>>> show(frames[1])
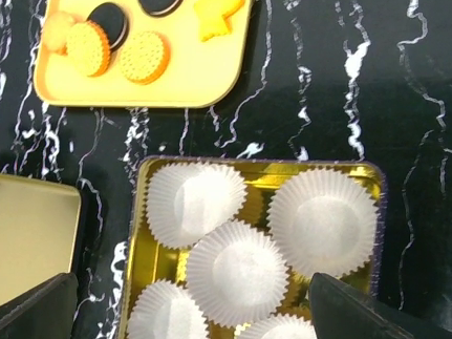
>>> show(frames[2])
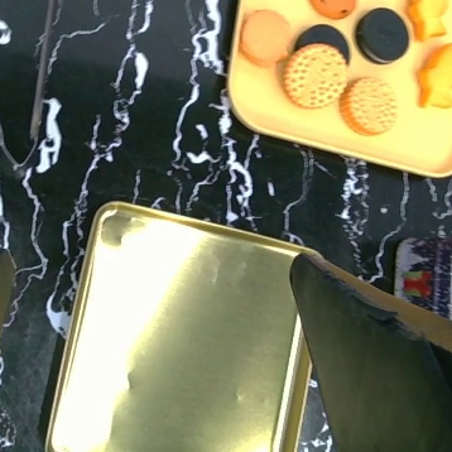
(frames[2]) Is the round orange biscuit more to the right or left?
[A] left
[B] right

[B]

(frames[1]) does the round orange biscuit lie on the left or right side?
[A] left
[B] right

[A]

